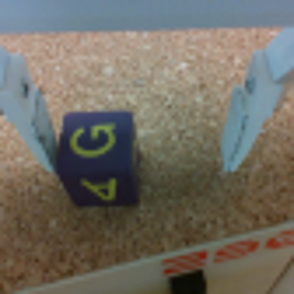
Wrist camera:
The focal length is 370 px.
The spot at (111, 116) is 0.036 m above the tabletop.
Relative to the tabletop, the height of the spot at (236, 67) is 0.000 m.
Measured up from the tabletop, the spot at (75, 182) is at 0.027 m.
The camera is 0.172 m above the tabletop.
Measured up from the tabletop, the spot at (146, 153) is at 0.000 m.
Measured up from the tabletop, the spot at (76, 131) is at 0.036 m.
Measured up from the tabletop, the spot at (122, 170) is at 0.034 m.
